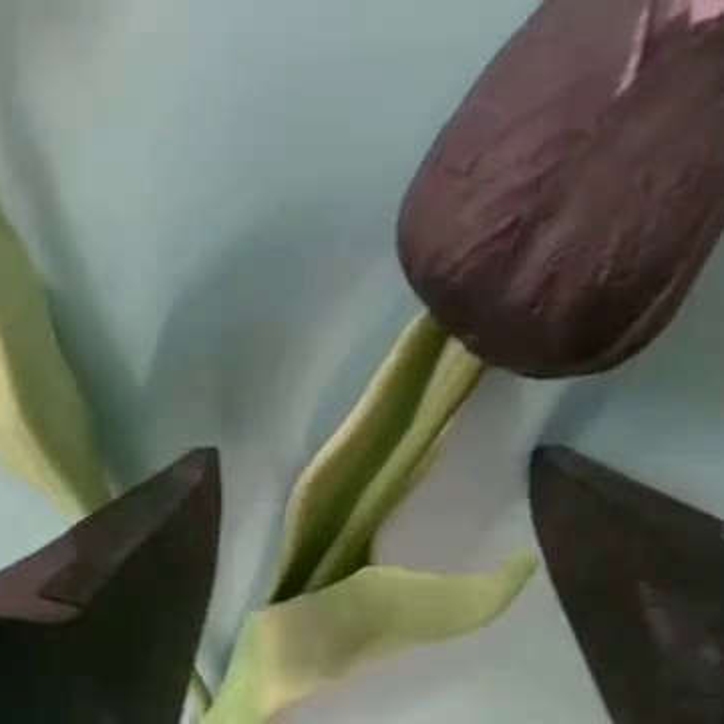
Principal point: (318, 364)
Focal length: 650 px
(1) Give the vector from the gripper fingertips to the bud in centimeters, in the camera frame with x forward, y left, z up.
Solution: [-4.4, -1.5, 3.7]
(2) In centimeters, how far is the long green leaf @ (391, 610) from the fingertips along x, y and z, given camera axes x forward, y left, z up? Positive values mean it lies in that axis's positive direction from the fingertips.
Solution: [-0.8, 0.1, -2.0]
